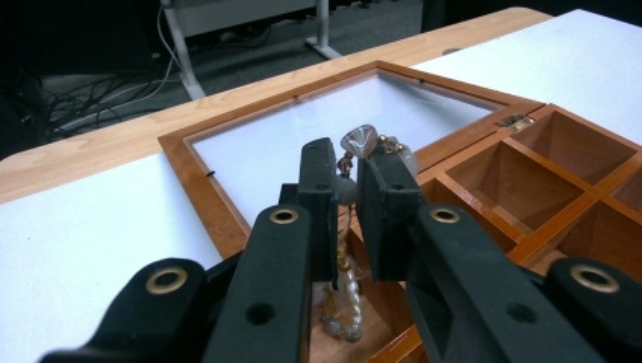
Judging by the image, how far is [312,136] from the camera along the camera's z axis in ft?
0.966

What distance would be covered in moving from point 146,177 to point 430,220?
0.259 meters

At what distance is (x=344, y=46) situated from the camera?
1920 millimetres

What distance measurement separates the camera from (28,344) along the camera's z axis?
0.599 feet

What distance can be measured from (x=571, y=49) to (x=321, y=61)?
1.511 meters

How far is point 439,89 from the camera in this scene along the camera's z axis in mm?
311

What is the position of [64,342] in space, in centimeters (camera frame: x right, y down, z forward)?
(-14.3, 9.0, 18.2)

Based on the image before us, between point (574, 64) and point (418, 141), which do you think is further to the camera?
point (574, 64)

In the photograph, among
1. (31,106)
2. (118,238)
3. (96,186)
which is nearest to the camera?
(118,238)

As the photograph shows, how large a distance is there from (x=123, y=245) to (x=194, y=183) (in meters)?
0.063

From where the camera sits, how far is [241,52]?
6.325ft

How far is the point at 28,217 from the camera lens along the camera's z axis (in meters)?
0.245

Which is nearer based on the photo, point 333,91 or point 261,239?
point 261,239

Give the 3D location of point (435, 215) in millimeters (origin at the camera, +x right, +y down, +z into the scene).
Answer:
(27, 8, 78)

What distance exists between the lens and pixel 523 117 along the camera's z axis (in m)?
0.241

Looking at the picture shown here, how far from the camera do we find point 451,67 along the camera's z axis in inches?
15.73

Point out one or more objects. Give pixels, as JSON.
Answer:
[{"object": "bracelet", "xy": [349, 188]}]

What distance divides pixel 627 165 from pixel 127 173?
0.360 meters
